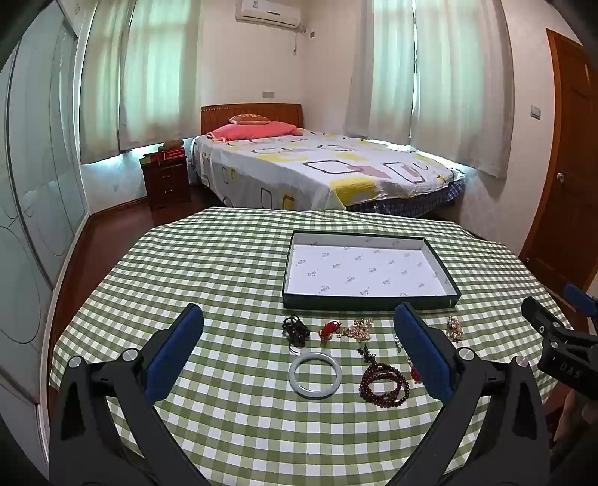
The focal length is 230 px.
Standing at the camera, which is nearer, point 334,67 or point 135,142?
point 135,142

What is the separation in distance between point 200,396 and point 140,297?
0.25m

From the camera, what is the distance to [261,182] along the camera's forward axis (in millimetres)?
1076

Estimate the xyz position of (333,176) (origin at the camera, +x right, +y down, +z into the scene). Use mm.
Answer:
(129, -244, 838)

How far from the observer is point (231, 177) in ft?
4.51

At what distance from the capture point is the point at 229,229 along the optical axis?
23.91 inches

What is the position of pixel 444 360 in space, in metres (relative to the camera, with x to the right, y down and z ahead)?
(0.054, 0.044, 0.064)

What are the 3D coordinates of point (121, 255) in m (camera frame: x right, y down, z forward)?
(-1.305, 0.103, 1.318)

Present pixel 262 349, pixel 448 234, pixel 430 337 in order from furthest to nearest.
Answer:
pixel 448 234
pixel 262 349
pixel 430 337

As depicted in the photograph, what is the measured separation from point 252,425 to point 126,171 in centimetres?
258.9

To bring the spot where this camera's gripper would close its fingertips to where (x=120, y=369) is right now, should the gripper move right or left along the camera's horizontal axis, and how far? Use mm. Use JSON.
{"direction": "left", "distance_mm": 64}

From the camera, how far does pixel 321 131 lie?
2.66m

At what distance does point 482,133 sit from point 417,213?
942mm

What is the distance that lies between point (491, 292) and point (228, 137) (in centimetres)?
223.8

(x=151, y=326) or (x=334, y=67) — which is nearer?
(x=151, y=326)

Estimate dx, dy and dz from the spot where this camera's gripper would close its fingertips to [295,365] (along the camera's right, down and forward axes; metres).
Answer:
(-0.004, 0.134, 0.150)

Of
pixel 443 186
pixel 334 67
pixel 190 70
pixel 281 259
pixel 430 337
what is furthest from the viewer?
pixel 334 67

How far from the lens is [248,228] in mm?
614

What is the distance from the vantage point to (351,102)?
205.6cm

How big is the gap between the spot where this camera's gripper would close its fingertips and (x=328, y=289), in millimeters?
294

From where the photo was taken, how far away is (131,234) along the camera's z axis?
1.55 m

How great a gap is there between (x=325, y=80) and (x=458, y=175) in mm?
1929

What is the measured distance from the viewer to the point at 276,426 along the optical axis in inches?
7.99

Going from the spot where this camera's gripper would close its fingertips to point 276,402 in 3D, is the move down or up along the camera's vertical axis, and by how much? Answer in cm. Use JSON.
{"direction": "down", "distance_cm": 16.4}

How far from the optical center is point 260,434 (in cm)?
19.2

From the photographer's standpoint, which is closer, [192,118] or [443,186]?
[443,186]

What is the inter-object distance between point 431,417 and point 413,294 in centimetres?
24.7
